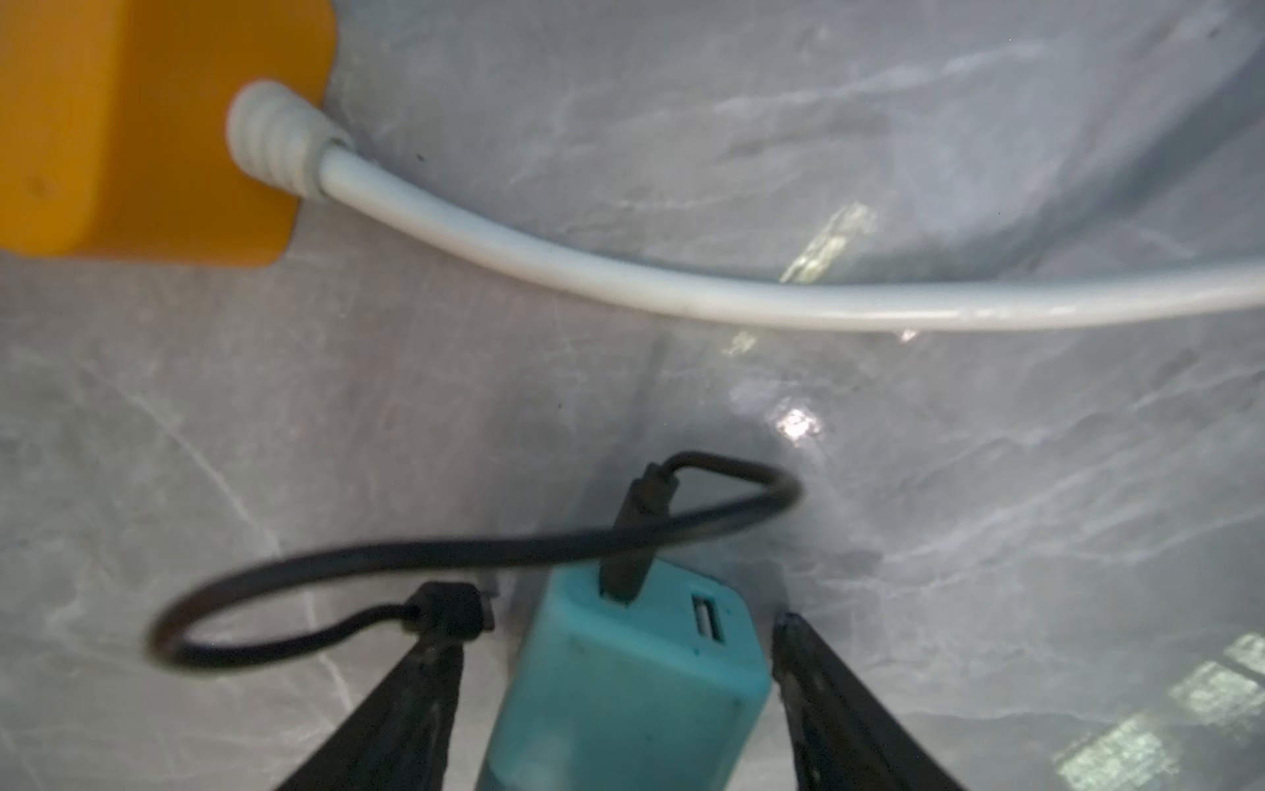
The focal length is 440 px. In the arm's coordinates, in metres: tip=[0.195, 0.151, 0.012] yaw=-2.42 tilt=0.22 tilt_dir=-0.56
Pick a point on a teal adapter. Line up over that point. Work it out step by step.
Teal adapter: pixel (639, 687)
Where the gripper would land: (621, 639)
Offset right in the picture ≈ 0.004 m
Offset up in the picture ≈ 0.012 m, after correcting for the viewing angle (in raw pixels, the point is below the landing spot)
Picture right, in the arm's axes = (cos(yaw), sin(yaw)) = (cos(-2.42), sin(-2.42)) = (-0.751, -0.661)
Picture up, in the arm's axes = (-sin(yaw), cos(yaw)) = (0.661, -0.751)
Move = offset right · picture right + offset up · picture up = 0.004 · (-0.751, -0.661) + 0.012 · (0.661, -0.751) = (0.005, -0.012) m
New position = tip + move = (0.195, 0.151) + (0.005, -0.012) = (0.200, 0.139) m
Length of the move = √(0.005² + (-0.012)²) = 0.013 m
Lined up to begin with (within 0.02 m)? 0.013 < 0.02, so yes
